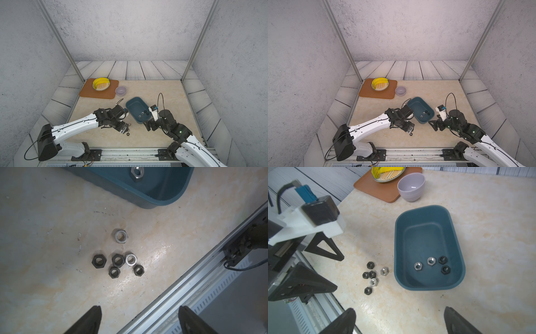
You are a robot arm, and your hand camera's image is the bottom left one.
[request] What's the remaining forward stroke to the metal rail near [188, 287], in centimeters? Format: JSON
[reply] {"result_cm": 12.9}
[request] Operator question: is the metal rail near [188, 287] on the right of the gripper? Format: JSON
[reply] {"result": true}
